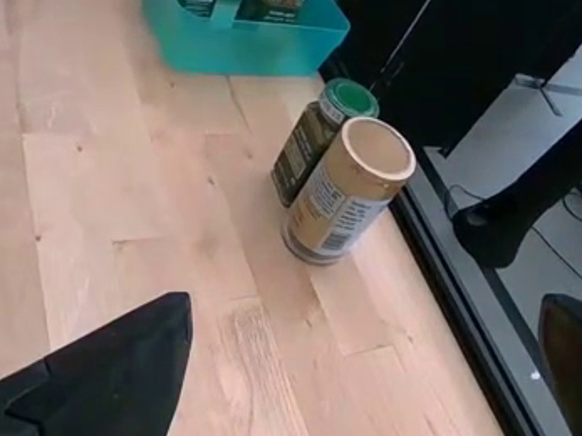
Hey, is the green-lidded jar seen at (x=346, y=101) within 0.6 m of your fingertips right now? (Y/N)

Y.

